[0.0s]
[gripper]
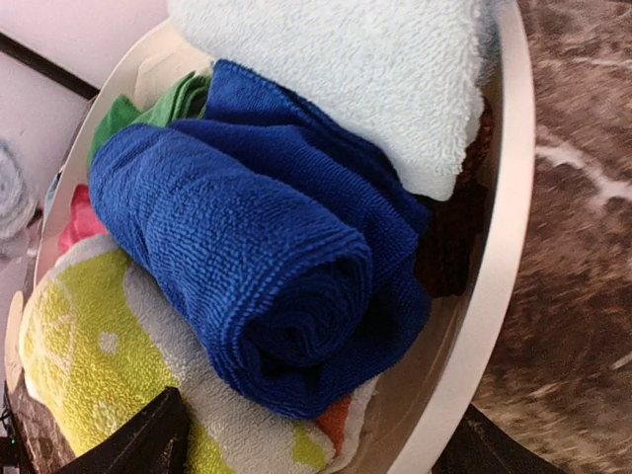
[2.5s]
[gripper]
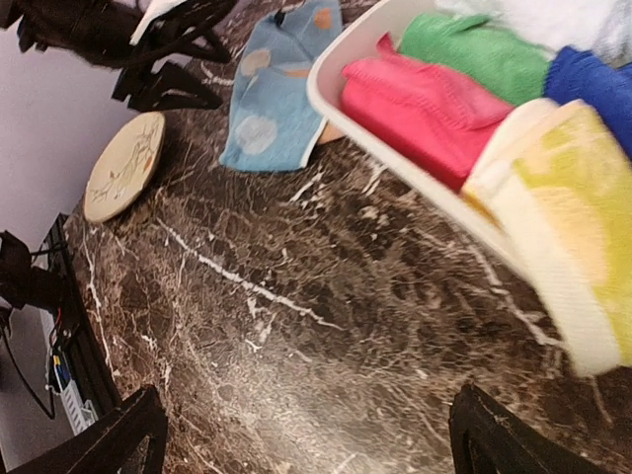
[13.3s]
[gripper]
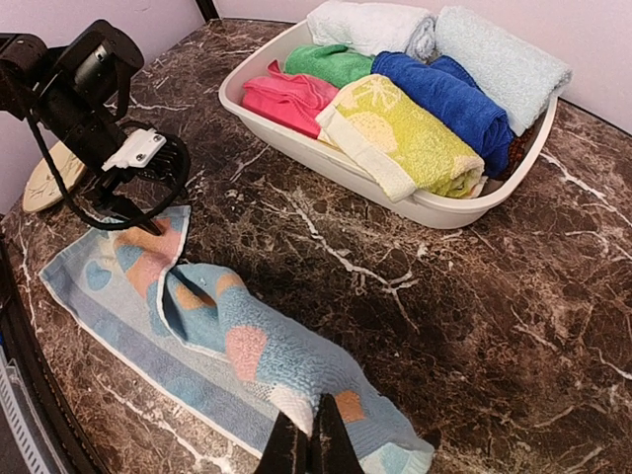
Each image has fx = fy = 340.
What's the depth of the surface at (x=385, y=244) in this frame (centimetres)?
31.8 centimetres
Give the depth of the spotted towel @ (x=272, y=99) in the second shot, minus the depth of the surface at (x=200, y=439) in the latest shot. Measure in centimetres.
8.2 centimetres
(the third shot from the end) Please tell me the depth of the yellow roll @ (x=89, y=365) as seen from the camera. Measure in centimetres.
9.0 centimetres
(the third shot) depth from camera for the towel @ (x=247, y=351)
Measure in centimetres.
11.0 centimetres
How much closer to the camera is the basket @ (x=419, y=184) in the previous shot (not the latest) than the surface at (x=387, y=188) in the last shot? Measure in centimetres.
3.8 centimetres
